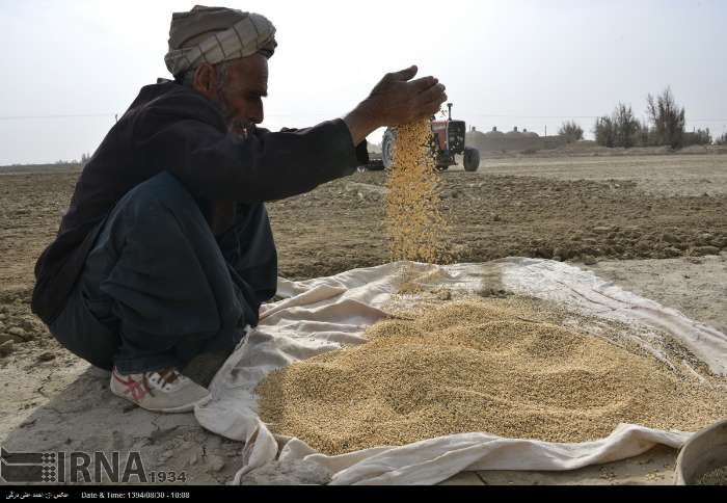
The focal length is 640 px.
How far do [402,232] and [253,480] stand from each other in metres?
1.80

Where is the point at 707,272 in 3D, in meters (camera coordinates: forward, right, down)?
(3.41, 1.82, 0.11)

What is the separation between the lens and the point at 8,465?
1.67 m

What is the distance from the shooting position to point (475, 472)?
62.6 inches

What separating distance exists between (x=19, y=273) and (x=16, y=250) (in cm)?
109

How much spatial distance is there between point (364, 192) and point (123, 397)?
23.6ft

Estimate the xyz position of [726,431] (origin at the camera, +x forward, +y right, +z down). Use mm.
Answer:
(1449, 817, 405)

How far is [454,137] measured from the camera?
53.3 ft

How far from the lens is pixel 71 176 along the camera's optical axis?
20672mm

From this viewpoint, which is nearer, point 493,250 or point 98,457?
point 98,457

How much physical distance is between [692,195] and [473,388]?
6.11m

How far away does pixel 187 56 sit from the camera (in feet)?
7.06

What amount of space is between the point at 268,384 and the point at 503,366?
78 centimetres

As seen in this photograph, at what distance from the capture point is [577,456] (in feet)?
5.29

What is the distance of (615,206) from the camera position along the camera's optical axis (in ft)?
20.5

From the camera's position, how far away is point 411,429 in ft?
5.75

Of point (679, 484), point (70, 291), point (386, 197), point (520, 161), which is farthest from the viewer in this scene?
point (520, 161)

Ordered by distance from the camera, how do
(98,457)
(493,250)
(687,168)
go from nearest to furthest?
(98,457), (493,250), (687,168)

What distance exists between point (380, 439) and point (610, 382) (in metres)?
0.78

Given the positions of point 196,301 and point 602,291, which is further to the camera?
point 602,291

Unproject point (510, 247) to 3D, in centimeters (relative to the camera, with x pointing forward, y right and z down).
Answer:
(413, 94, -2)

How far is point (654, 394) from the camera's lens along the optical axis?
1963 millimetres

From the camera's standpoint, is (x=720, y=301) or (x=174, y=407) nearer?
(x=174, y=407)
